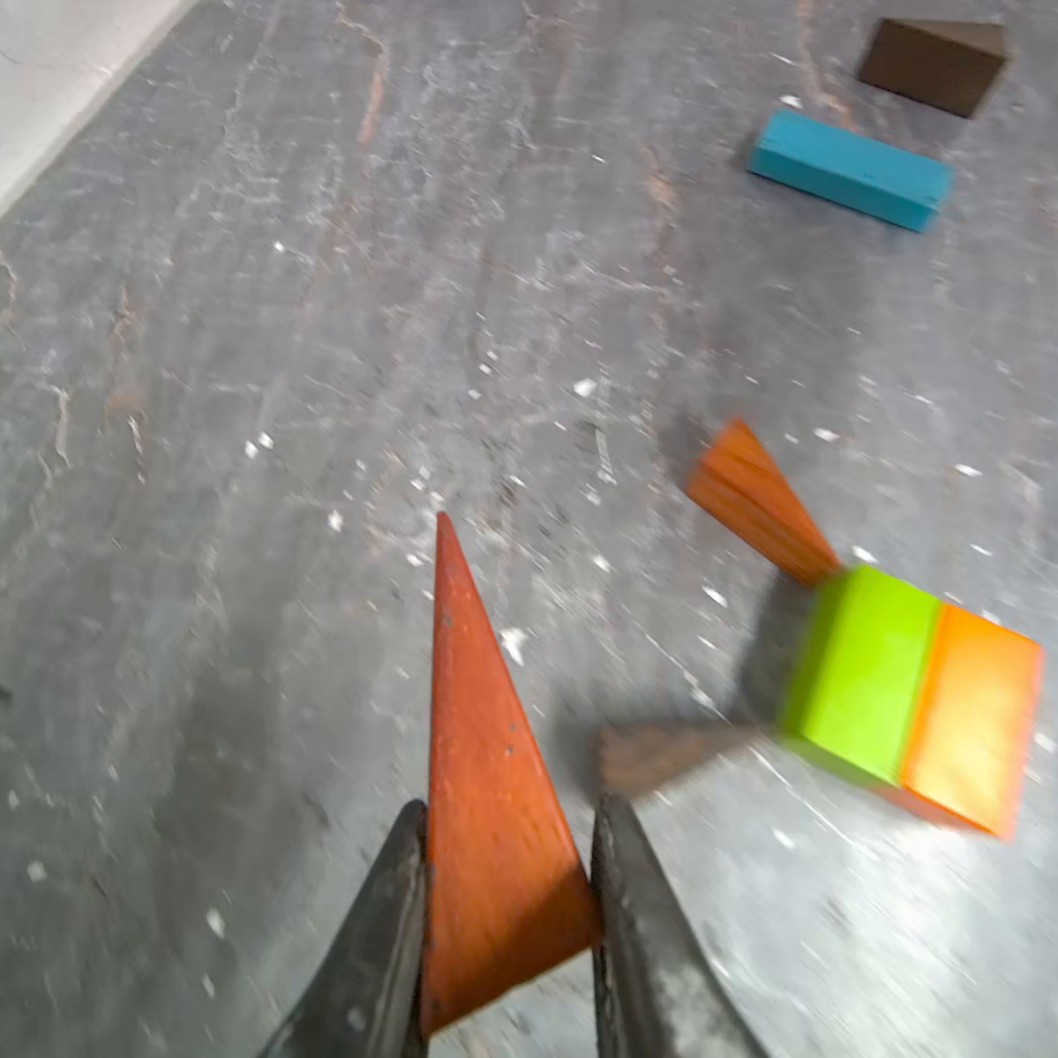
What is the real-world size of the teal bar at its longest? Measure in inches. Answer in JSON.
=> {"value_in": 3.5}
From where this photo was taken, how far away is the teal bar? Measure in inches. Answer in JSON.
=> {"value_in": 11.3}
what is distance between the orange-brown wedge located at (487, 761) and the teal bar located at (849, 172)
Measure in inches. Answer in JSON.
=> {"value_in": 12.6}
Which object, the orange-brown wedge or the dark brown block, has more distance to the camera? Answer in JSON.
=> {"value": "dark brown block"}
